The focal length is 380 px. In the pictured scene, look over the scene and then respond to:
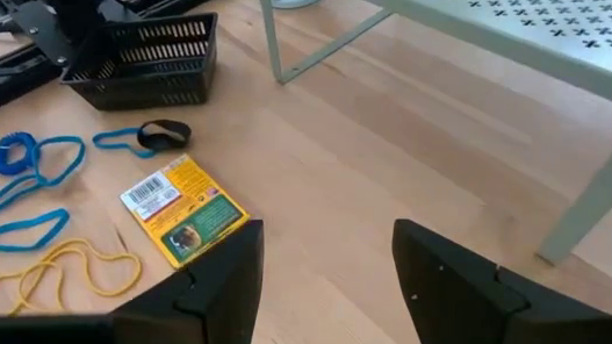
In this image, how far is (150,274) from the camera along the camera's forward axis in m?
0.295

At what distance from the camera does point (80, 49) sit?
42.8 centimetres

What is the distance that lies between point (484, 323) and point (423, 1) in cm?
21.2

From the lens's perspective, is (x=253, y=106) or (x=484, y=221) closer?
(x=484, y=221)

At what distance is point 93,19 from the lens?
1.539 ft

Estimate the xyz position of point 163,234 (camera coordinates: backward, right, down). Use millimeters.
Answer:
(-310, -118, 51)

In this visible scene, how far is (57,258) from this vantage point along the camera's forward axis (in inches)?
12.24

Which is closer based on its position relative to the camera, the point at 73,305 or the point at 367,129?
the point at 73,305

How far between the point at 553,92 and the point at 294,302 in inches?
13.19

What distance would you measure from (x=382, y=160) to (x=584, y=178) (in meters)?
0.168

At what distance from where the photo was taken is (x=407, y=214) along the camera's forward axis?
312 mm

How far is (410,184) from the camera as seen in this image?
33.1 cm

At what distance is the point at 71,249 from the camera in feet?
1.028

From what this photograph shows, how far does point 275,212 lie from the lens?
0.324 m

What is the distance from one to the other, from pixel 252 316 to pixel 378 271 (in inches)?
8.20

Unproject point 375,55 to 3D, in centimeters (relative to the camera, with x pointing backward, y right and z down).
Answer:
(-45.0, 8.3, -13.9)

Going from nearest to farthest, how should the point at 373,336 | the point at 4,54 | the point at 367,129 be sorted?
the point at 373,336 < the point at 367,129 < the point at 4,54

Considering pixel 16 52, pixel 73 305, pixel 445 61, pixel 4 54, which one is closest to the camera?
pixel 73 305

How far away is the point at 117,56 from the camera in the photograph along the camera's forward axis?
0.480m

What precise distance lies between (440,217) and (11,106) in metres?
0.501

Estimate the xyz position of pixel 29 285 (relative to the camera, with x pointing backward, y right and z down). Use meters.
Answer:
(-0.297, -0.223, 0.092)

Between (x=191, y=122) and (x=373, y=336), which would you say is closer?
(x=373, y=336)

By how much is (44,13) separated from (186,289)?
616 millimetres
